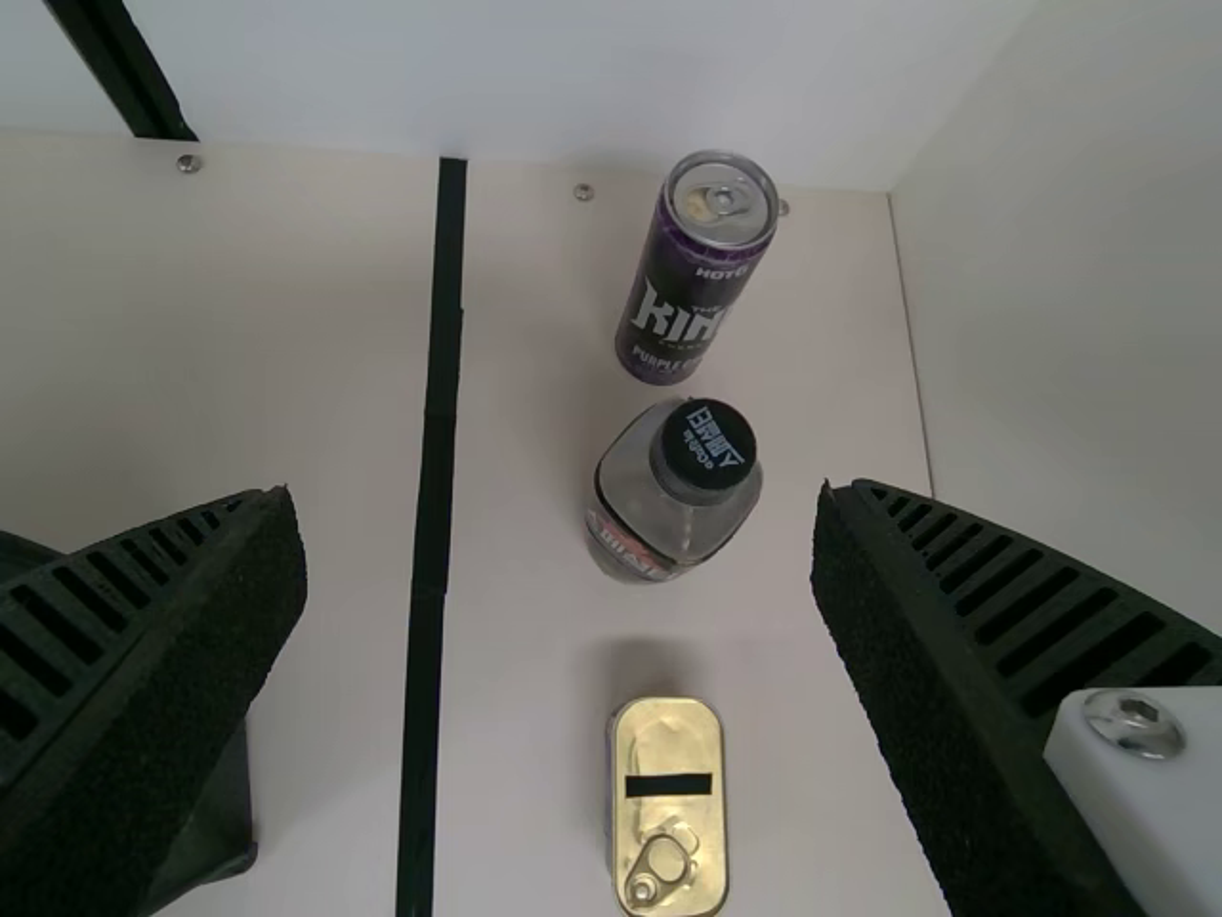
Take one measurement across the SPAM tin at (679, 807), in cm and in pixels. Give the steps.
True size ≈ 5.6 cm
Edges: (610, 807), (726, 807)
Size in pixels = 726 - 610 = 116 px
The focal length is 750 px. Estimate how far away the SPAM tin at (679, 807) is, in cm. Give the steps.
Depth = focal length · true size / size in pixels = 750 · 5.6 / 116 = 36.2 cm
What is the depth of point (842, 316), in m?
0.510
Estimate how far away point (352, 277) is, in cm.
46.9
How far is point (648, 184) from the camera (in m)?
0.521
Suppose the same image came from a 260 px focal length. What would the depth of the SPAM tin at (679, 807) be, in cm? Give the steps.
Depth = focal length · true size / size in pixels = 260 · 5.6 / 116 = 12.6 cm
